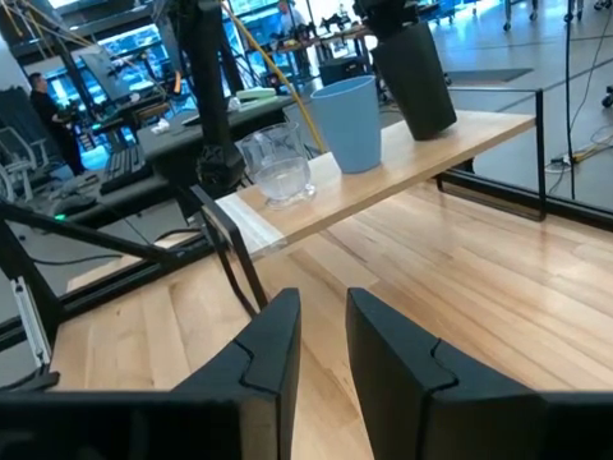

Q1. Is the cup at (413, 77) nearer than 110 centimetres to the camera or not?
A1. Yes

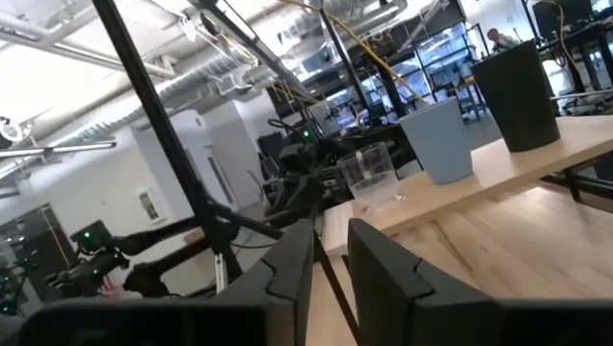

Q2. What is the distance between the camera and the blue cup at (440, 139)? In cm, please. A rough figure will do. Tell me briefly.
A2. Looks like 42 centimetres.

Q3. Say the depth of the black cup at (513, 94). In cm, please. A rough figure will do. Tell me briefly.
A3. The depth is 41 centimetres.

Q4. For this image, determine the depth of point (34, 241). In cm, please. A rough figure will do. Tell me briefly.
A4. It's roughly 448 centimetres from the lens.

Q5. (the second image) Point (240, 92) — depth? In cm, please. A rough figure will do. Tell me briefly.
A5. It's about 522 centimetres away.

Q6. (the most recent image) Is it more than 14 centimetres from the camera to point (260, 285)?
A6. No

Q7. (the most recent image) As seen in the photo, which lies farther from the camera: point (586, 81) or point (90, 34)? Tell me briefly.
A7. Point (586, 81) is further.

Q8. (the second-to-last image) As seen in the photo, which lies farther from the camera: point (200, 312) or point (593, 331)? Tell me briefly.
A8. That's point (200, 312).

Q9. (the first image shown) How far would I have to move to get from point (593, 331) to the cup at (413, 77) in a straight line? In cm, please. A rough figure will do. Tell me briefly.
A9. ~34 centimetres

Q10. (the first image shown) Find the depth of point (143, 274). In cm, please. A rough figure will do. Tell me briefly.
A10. I'd estimate 75 centimetres.

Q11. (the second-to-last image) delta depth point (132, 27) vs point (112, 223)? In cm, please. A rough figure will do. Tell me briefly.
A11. Roughly 291 centimetres.

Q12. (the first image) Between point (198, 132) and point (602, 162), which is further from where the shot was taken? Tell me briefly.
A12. Point (602, 162) is farther.

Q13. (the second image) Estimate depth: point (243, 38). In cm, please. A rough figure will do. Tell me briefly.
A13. About 307 centimetres.

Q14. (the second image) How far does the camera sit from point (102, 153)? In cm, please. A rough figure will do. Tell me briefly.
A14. Close to 480 centimetres.

